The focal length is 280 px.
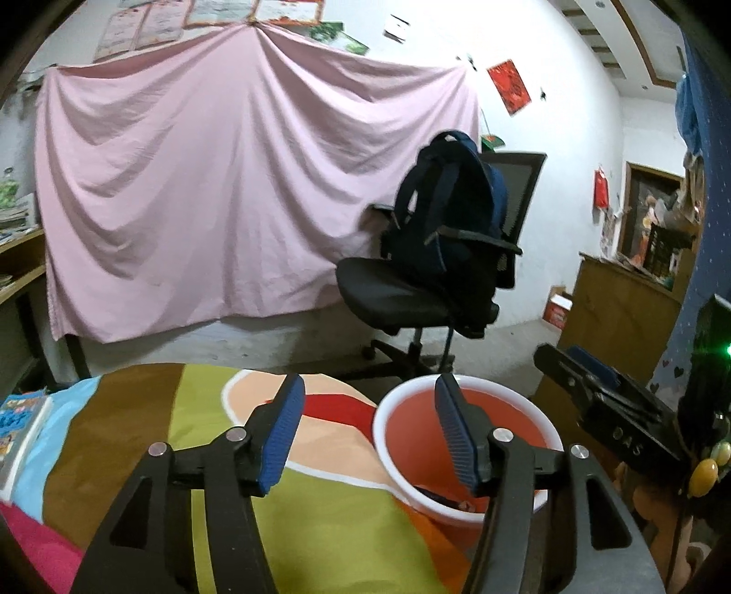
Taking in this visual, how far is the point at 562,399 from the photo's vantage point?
76.4 centimetres

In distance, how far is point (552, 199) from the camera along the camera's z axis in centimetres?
161.7

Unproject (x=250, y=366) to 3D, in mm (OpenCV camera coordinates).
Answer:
(-508, 252, 1134)

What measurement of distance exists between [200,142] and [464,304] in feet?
3.18

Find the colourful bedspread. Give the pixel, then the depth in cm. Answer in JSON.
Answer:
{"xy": [192, 430], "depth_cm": 22.6}

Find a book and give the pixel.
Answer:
(18, 430)

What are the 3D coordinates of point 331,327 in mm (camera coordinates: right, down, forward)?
(-156, 83, 1225)

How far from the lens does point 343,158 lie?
3.106ft

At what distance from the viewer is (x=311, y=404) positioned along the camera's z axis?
305mm

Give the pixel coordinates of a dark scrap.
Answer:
[439,496]

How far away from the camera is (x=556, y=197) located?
162.7cm

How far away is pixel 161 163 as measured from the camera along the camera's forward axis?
2.140ft

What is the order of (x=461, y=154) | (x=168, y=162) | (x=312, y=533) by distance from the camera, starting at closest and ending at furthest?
(x=312, y=533)
(x=461, y=154)
(x=168, y=162)

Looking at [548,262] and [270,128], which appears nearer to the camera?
[270,128]

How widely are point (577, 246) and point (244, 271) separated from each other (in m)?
2.66

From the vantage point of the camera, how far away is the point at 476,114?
1.02 metres

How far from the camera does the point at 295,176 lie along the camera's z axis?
0.90 metres

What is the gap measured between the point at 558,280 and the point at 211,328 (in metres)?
2.55

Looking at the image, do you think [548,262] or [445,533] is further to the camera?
[548,262]
